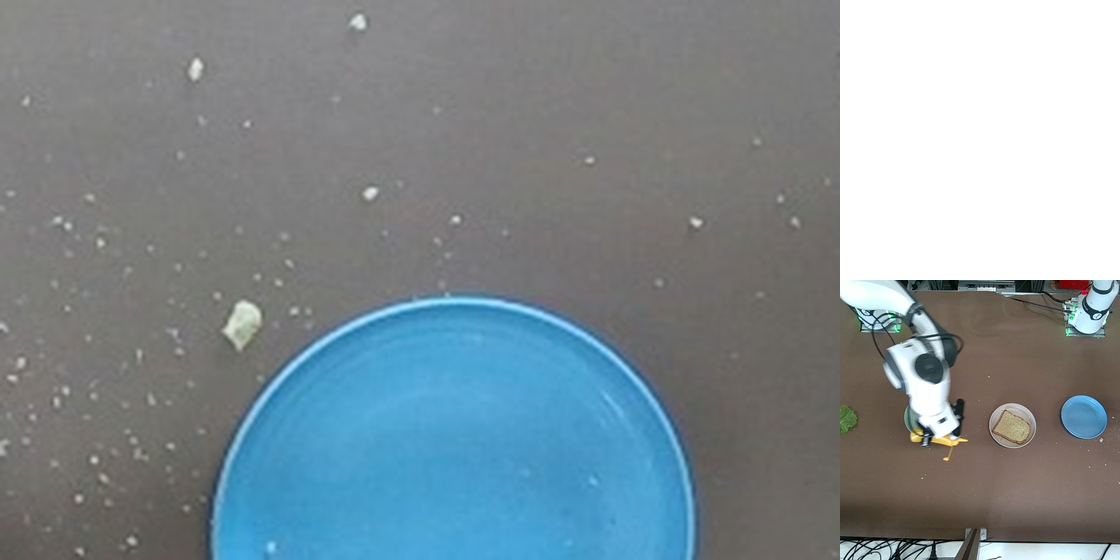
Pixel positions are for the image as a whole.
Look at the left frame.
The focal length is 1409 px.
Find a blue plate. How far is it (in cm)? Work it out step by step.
Location: (454, 529)
Edges: (212, 534), (696, 534)
Apparent size = 696 − 212 = 484 px
True size ≈ 20.0 cm
Depth = focal length × true size ÷ apparent size = 1409 × 20.0 ÷ 484 = 58.2 cm
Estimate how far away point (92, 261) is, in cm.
57.6
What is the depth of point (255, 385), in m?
0.585
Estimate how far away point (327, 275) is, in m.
0.581
